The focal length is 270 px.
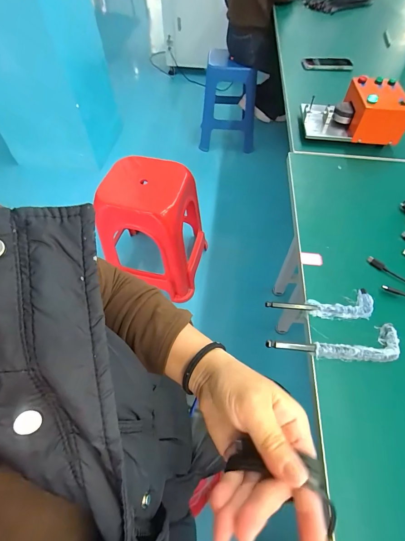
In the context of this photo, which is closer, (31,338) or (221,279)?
(31,338)

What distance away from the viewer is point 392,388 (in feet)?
1.458

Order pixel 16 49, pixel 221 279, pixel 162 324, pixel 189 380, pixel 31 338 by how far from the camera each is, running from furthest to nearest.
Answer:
pixel 221 279 → pixel 16 49 → pixel 162 324 → pixel 189 380 → pixel 31 338

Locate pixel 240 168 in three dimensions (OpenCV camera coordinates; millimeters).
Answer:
(270, -705, 1915)

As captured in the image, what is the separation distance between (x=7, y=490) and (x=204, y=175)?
6.821 feet

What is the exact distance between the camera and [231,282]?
7.119ft

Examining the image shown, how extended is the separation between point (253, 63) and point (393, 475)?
173.1 centimetres

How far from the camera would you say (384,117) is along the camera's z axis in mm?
584

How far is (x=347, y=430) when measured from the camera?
0.469 metres

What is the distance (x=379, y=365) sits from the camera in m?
0.454

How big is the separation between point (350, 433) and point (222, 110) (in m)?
1.935

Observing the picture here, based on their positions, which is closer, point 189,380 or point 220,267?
point 189,380

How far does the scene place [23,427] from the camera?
0.127 m

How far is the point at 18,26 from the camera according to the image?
1230 mm

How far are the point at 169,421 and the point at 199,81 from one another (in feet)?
8.873

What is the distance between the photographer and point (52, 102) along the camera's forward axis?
144.0 centimetres

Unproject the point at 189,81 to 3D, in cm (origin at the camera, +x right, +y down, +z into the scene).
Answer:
(-10.9, -165.8, 246.5)

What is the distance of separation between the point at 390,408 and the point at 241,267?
1.729 m

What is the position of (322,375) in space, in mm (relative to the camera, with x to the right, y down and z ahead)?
(230, 203, 513)

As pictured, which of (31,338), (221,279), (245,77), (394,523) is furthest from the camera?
(221,279)

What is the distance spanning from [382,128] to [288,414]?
26.05 inches

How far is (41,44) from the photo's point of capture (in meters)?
1.261

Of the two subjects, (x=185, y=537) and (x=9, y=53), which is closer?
(x=185, y=537)
